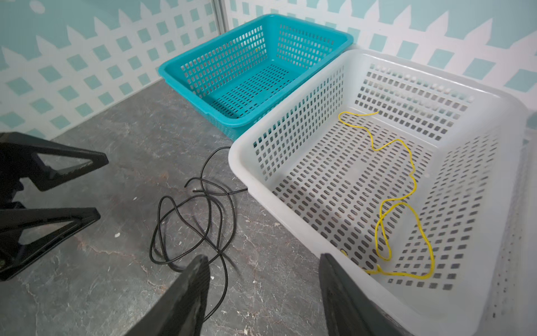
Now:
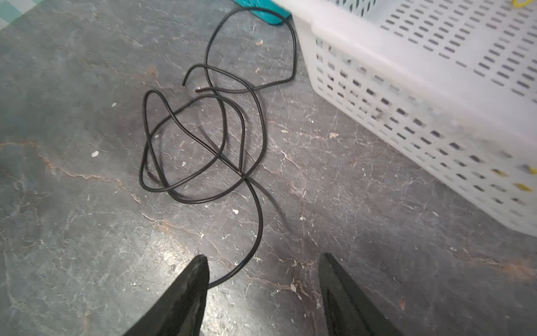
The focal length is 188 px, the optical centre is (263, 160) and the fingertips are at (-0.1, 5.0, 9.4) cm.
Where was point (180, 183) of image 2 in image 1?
[177, 258]
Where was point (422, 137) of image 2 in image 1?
[322, 232]
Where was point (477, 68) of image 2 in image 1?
[355, 185]
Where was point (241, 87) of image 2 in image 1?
[222, 192]
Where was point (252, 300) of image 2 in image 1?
out of view
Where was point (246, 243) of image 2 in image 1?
[217, 300]
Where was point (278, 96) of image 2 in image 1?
[245, 196]
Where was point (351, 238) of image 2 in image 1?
[283, 295]
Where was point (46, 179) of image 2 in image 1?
[77, 254]
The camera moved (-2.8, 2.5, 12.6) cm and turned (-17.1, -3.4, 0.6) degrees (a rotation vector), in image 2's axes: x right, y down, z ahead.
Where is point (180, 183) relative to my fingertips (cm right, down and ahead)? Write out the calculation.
In image 1: (177, 258)
Lens distortion: small
With the camera's turn undone = (177, 258) rotated by (17.1, 3.4, -0.6) degrees = (198, 194)
Parallax in x = 198 - 180 = 18 px
Pixels from centre = 198 - 263 = -65 px
Depth = (focal length * move right - pixels from centre * move ahead) / parallax = (188 * (-2.8) - (-65) * 12.6) / 18 = (-526.4 - (-819)) / 18 = 292.6 / 18 = 16.3 cm
Right of the camera = (x - centre x) * depth / focal length = (180 - 263) * 16.3 / 188 = -7.2 cm
Down from the camera = (y - centre y) * depth / focal length = (183 - 160) * 16.3 / 188 = 2.0 cm
Offset = (right, down, depth) - fingertips = (-7.2, 2.0, 16.3) - (-0.1, 5.0, 9.4) = (-7.1, -3.0, 6.9) cm
Between the fingers? no
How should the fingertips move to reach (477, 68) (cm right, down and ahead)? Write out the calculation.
In image 1: (355, 185)
Lens distortion: small
With the camera's turn undone = (355, 185) rotated by (17.1, 3.4, -0.6) degrees = (370, 127)
Parallax in x = 370 - 477 = -107 px
Pixels from centre = 370 - 263 = 107 px
Depth = (focal length * move right - pixels from centre * move ahead) / parallax = (188 * (-2.8) - 107 * 12.6) / (-107) = (-526.4 - 1348.2) / (-107) = -1874.6 / (-107) = 17.5 cm
Right of the camera: about 19.9 cm
Down from the camera: about -8.1 cm
Offset = (right, down, depth) - fingertips = (19.9, -8.1, 17.5) - (-0.1, 5.0, 9.4) = (20.0, -13.1, 8.1) cm
Between the fingers? no
